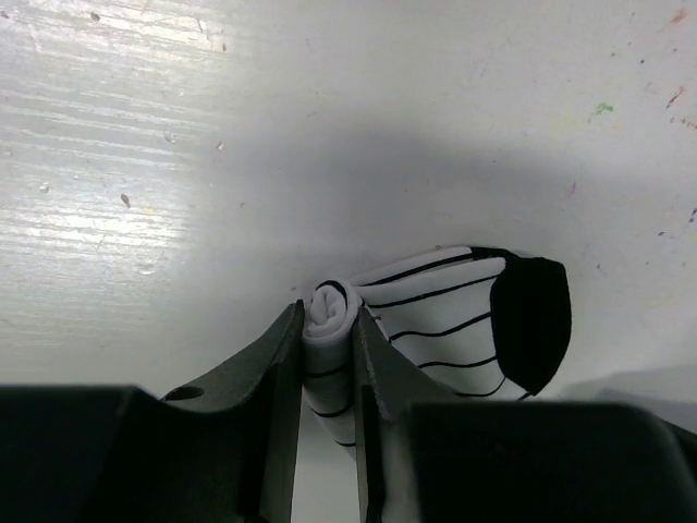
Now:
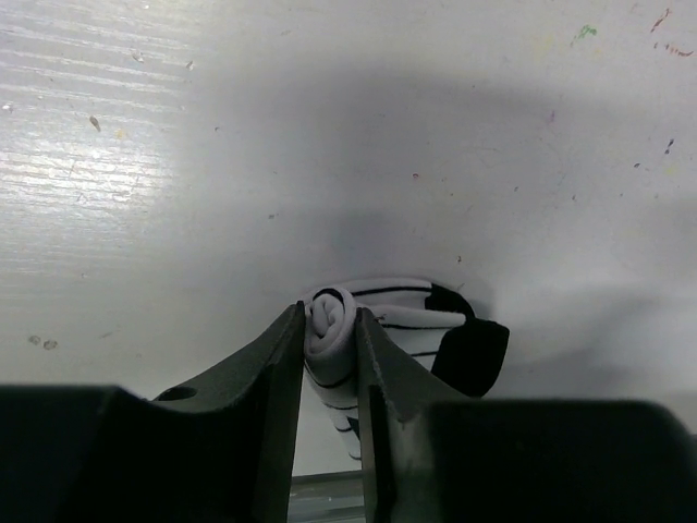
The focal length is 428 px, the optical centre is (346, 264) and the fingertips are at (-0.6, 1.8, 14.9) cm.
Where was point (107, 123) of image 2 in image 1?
[137, 200]
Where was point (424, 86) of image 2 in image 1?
[445, 159]
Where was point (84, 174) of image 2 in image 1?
[111, 249]
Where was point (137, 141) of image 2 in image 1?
[165, 216]
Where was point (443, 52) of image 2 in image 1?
[464, 128]
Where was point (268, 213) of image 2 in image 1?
[289, 284]
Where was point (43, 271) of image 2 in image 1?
[63, 344]
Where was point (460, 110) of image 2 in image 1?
[481, 182]
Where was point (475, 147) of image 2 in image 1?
[496, 218]
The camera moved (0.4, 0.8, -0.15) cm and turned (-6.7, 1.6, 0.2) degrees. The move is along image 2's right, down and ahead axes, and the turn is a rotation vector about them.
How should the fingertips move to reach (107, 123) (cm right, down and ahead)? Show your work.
Match in image 1: (137, 200)
Lens distortion: small
Without the rotation = (137, 200) rotated by (6.7, -1.6, -0.2) degrees = (116, 147)
Parallax in y = 147 - 123 = 24 px
Pixels from centre = 147 - 264 = -117 px
Depth = (focal length · move down - pixels from centre · move ahead) / parallax = (428 · 0.8 - (-117) · (-0.15)) / 24 = (342.4 - 17.55) / 24 = 324.85 / 24 = 13.5 cm
Right of the camera ≈ -7.7 cm
Down from the camera ≈ -4.5 cm
From the fingertips = (right, down, depth) - fingertips = (-7.7, -4.5, 13.5) - (-0.6, 1.8, 14.9) = (-7.1, -6.3, -1.4) cm
Between the fingers? no
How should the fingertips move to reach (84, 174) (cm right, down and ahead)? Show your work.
Match in image 1: (111, 249)
Lens distortion: small
Without the rotation = (111, 249) rotated by (6.7, -1.6, -0.2) degrees = (92, 199)
Parallax in y = 199 - 174 = 25 px
Pixels from centre = 199 - 264 = -65 px
Depth = (focal length · move down - pixels from centre · move ahead) / parallax = (428 · 0.8 - (-65) · (-0.15)) / 25 = (342.4 - 9.75) / 25 = 332.65 / 25 = 13.3 cm
Right of the camera ≈ -8.3 cm
Down from the camera ≈ -2.8 cm
From the fingertips = (right, down, depth) - fingertips = (-8.3, -2.8, 13.3) - (-0.6, 1.8, 14.9) = (-7.7, -4.6, -1.6) cm
Between the fingers? no
